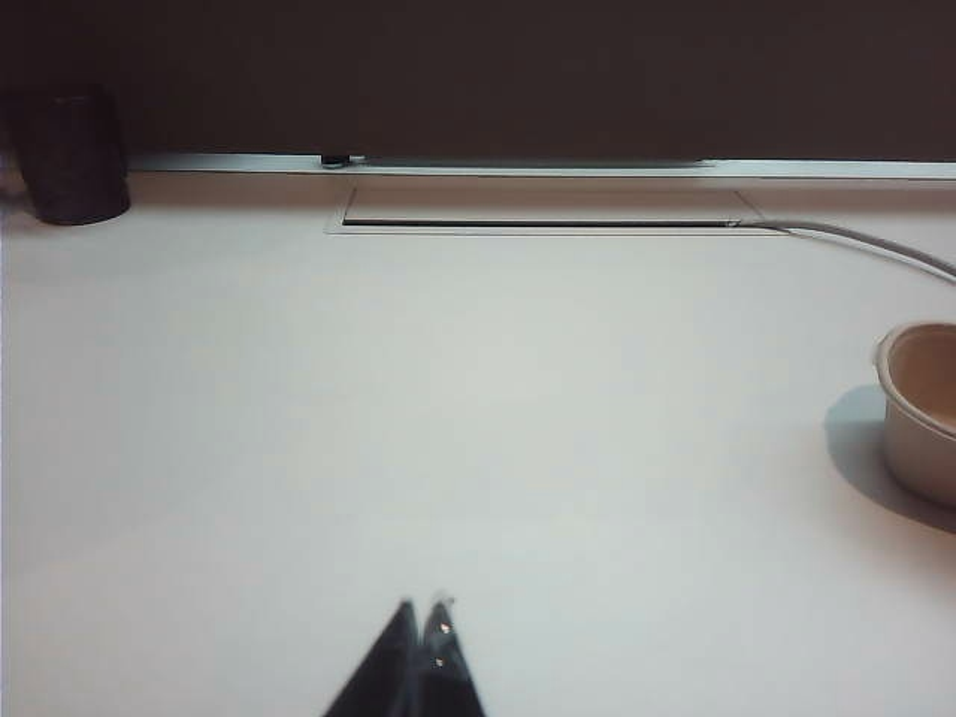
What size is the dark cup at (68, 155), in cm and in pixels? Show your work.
True span ≈ 10.5 cm
Edge pixels: (55, 87), (82, 222)
Span in pixels = √((82 - 55)² + (222 - 87)²) = 138 px
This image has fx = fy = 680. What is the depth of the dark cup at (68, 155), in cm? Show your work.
Distance from the camera = focal length · true span / span in pixels = 680 · 10.5 / 138 = 51.7 cm
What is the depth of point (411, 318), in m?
0.44
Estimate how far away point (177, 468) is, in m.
0.32
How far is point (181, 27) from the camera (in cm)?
58.4
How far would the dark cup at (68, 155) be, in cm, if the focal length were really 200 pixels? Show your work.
Distance from the camera = focal length · true span / span in pixels = 200 · 10.5 / 138 = 15.2 cm
